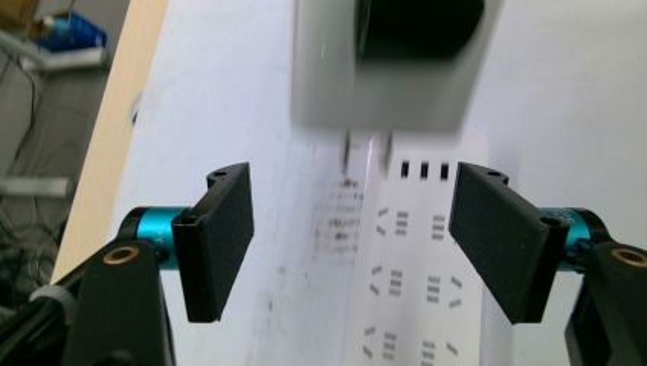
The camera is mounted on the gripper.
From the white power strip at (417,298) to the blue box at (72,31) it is 194 centimetres.
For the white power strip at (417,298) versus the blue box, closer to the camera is the white power strip.
